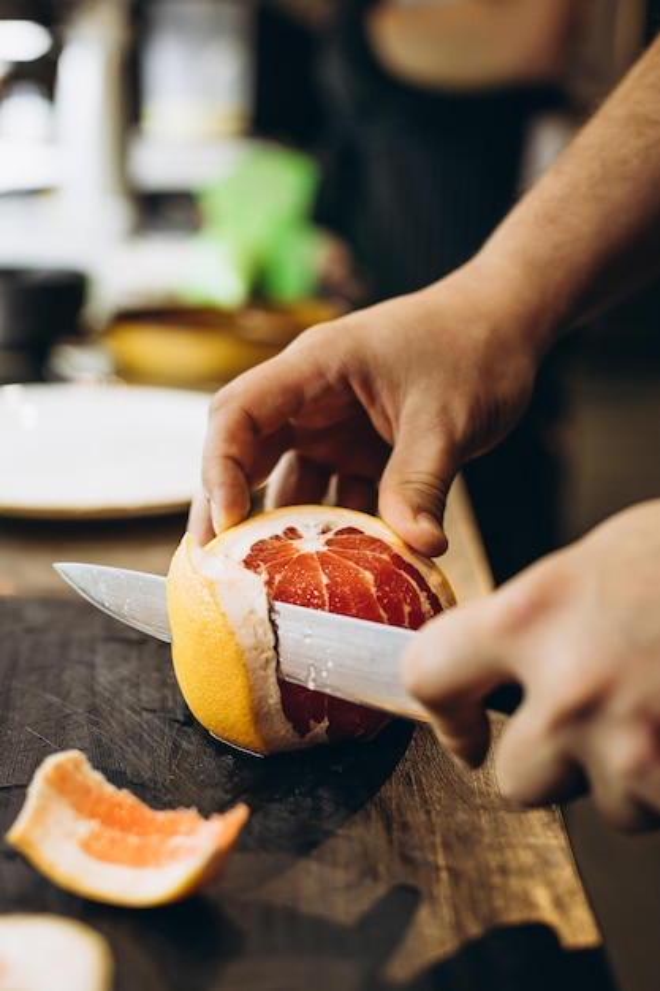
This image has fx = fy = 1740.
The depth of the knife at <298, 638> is 72.7cm.
